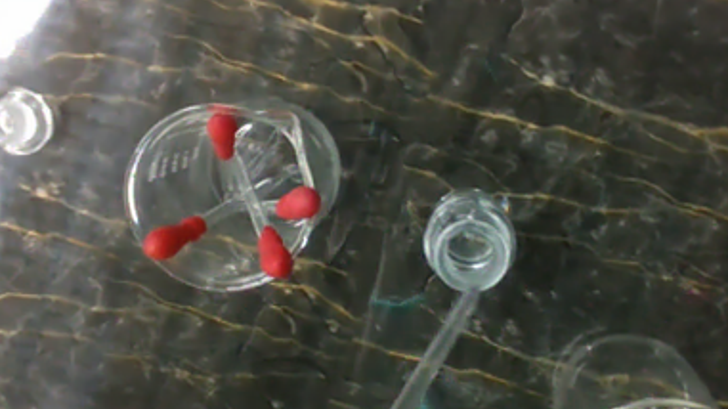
What's the distance from my viewpoint to point (x=482, y=88), in cm?
46.6 centimetres
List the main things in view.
Red-bulbed droppers, clear glassware, dark veined surface
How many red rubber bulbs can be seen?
There are four red rubber bulbs.
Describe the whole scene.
Clear glassware sits on a dark, marbled surface with golden veins. A round clear container on the left holds droppers with red bulbs, and a small clear glass piece stands to the right of it. More clear glassware is partly visible near the left edge and in the bottom right corner.
Next, the distance between the dropper at (x=415, y=379) and point (x=339, y=129). (Unit: cm)
15.1 centimetres
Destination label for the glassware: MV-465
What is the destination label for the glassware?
The destination label for the glassware is MV-465.
